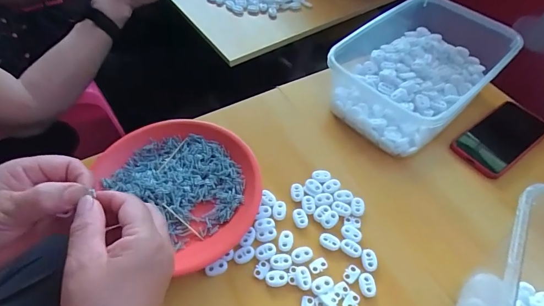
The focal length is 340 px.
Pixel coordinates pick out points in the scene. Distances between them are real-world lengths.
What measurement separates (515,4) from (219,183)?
33.68 inches

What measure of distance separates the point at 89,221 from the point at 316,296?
214 mm

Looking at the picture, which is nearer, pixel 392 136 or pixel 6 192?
pixel 6 192

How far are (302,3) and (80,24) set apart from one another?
0.400 m

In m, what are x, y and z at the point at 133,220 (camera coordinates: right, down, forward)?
(-0.099, 0.049, 0.243)

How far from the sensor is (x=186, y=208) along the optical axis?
0.381 meters

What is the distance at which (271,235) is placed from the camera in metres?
0.364

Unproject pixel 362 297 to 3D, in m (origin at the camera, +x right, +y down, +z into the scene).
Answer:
(0.088, 0.141, 0.329)

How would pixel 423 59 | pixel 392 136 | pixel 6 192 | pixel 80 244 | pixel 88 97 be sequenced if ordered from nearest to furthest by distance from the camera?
1. pixel 80 244
2. pixel 6 192
3. pixel 392 136
4. pixel 423 59
5. pixel 88 97

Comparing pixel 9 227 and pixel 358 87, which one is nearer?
pixel 9 227

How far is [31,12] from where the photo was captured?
0.720 meters

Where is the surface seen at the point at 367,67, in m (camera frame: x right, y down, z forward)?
(0.139, -0.124, 0.491)

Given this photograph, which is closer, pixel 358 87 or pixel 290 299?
pixel 290 299

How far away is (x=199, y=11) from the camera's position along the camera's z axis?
737mm

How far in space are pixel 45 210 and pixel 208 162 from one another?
0.188m

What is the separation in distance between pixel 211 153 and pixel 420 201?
0.871 ft

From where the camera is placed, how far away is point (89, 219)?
0.243 metres

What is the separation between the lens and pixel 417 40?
50.5 cm

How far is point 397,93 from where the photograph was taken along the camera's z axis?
17.86 inches

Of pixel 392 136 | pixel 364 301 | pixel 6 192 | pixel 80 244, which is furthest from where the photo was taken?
pixel 392 136

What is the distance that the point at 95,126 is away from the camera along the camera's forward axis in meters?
0.735

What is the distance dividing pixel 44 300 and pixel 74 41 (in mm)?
407

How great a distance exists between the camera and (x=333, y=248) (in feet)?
1.171
